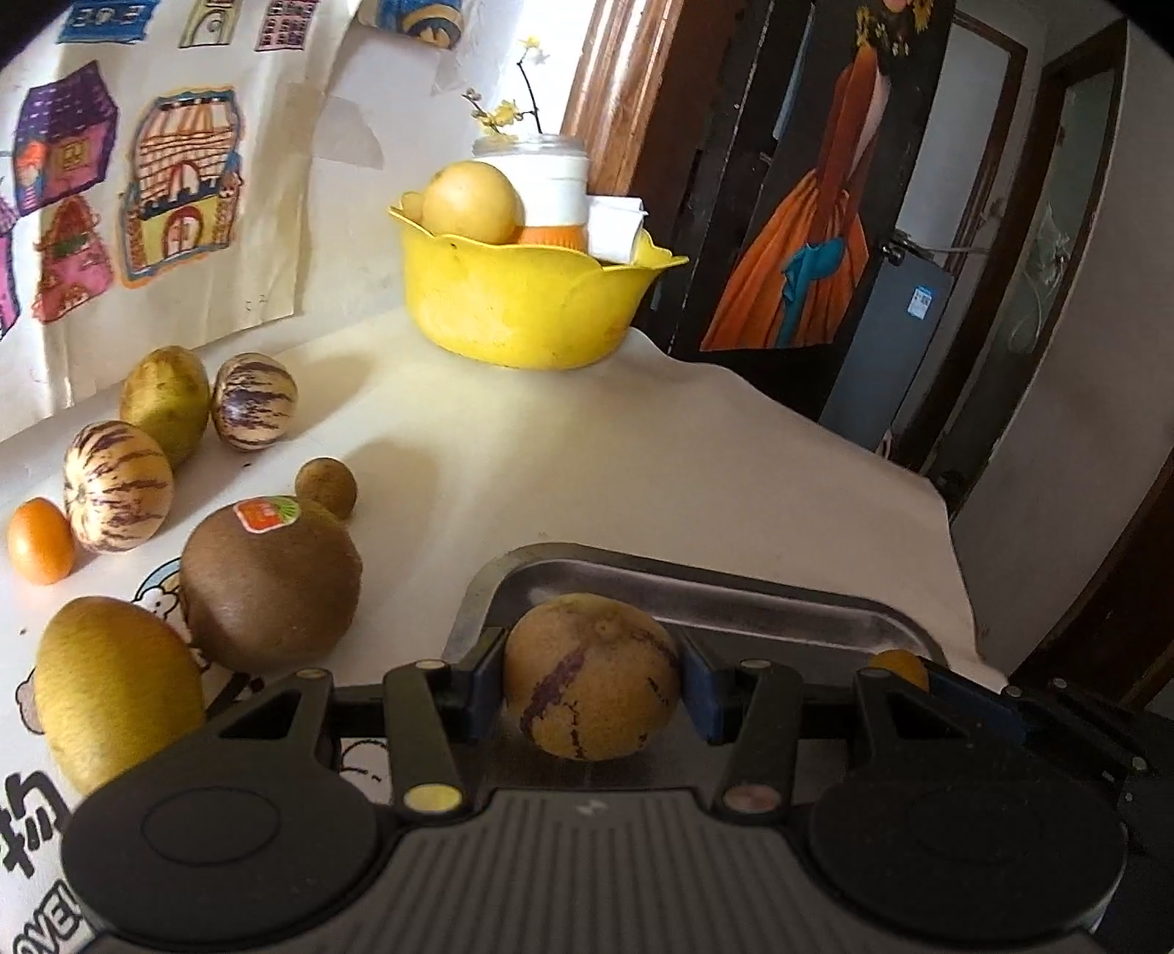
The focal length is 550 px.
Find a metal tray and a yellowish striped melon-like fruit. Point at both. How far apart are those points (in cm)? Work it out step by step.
Metal tray: pixel (704, 587), depth ≈ 21.8 cm
Yellowish striped melon-like fruit: pixel (591, 674), depth ≈ 12.1 cm
Offset in the image plane ≈ 4.6 cm
Depth offset = 21.8 − 12.1 = 9.7 cm
Distance = √(offset in the image plane² + depth offset²) = √(4.6² + 9.7²) = 10.7 cm
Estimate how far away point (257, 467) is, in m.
0.228
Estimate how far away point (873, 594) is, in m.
0.268
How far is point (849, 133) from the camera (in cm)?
69.7
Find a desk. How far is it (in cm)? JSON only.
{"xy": [513, 456], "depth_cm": 28.7}
